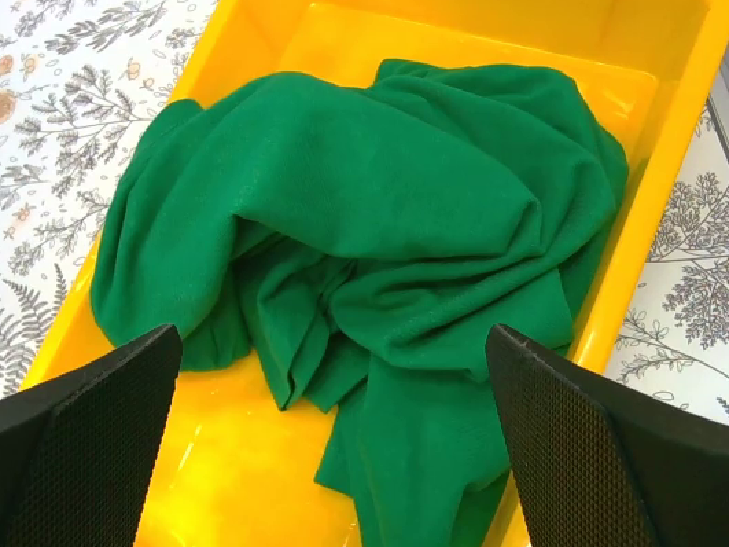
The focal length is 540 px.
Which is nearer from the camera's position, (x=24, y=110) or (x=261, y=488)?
(x=261, y=488)

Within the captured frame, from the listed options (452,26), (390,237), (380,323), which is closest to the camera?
(390,237)

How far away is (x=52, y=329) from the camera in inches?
10.52

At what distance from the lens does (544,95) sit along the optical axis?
261 mm

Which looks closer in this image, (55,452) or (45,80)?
(55,452)

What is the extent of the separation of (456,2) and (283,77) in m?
0.124

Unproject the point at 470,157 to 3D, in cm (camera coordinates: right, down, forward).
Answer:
(4.3, -4.8, 22.4)

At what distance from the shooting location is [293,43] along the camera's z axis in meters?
0.346

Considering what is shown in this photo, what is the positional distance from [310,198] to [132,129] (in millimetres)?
223

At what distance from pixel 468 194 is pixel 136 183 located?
15.0 cm

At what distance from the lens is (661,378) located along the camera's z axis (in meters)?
0.261

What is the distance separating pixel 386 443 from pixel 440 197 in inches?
4.18

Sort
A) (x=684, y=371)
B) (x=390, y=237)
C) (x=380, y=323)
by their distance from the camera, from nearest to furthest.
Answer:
(x=390, y=237), (x=380, y=323), (x=684, y=371)

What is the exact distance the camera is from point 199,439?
0.299 metres

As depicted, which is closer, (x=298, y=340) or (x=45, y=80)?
(x=298, y=340)

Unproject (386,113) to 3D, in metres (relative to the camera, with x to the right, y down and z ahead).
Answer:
(0.009, -0.067, 0.226)

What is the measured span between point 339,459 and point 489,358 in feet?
0.475

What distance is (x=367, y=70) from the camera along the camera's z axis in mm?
331

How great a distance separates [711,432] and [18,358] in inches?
15.05

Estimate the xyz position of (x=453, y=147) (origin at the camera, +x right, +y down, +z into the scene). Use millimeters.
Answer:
(37, -52, 225)

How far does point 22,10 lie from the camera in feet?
1.382

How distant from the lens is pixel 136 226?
24.7 cm

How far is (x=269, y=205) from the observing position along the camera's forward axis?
20.0 cm
